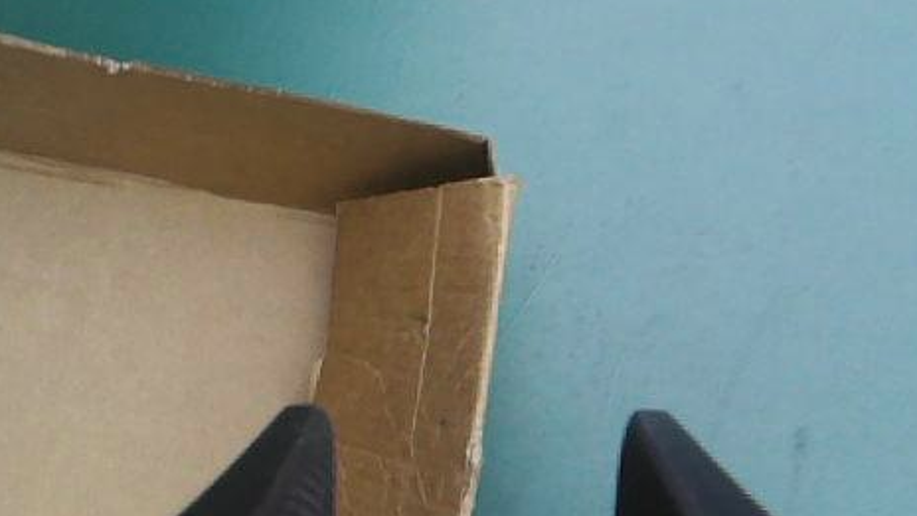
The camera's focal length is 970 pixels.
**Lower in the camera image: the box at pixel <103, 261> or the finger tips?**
the finger tips

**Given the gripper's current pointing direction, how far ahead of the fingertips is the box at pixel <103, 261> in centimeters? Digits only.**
23.7

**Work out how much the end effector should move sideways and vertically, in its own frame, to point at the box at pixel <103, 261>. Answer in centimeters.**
13.8 to the left and 7.2 down

